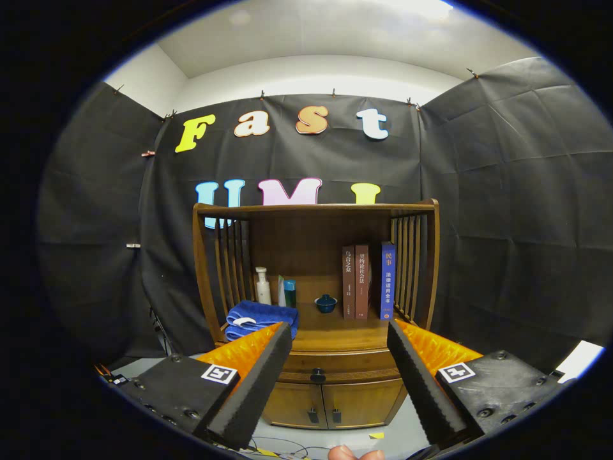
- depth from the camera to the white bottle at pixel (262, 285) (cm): 65
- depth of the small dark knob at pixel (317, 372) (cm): 39
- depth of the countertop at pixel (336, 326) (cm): 55
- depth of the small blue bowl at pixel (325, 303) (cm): 64
